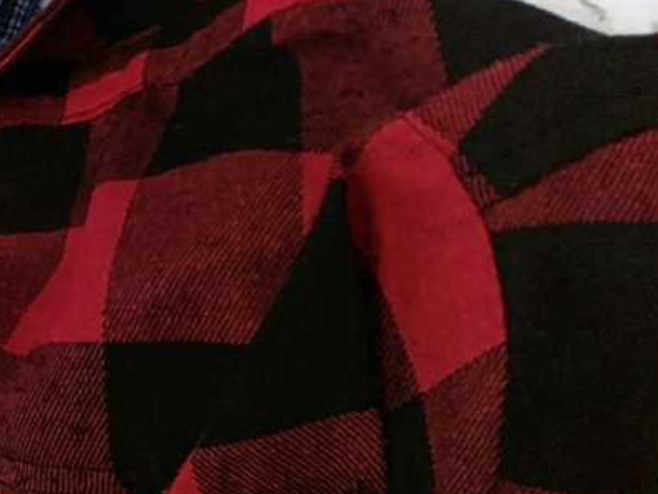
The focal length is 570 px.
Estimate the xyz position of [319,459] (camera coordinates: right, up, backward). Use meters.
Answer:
(-0.001, -0.035, -0.090)

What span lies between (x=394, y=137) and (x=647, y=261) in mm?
46

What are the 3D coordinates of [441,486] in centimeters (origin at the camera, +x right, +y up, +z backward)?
(1.8, -3.7, -8.2)

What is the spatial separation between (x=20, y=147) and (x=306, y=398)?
12.6 cm

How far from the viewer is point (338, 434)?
0.297ft

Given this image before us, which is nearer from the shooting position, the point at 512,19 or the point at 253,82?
the point at 512,19

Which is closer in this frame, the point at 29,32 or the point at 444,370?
the point at 444,370

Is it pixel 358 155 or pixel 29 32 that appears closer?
pixel 358 155

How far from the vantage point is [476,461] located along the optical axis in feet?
0.26

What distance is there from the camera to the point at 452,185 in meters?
0.09

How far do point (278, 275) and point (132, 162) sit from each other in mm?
53

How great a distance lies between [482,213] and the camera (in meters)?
0.09

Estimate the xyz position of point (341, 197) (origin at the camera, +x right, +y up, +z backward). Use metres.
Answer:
(0.002, 0.009, -0.101)

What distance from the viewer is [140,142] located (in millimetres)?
134

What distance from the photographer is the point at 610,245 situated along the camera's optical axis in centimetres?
7.6

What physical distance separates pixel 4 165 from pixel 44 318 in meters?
0.07

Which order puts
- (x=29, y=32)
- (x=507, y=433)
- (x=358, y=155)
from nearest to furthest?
(x=507, y=433)
(x=358, y=155)
(x=29, y=32)

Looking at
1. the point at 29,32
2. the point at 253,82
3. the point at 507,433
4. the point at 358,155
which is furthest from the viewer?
the point at 29,32

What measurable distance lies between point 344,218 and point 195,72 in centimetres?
6.4

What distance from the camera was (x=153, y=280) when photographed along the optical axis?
0.11 meters

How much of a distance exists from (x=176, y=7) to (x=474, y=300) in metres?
0.12

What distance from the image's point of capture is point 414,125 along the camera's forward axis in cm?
9.4

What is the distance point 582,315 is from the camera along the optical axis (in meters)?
0.08
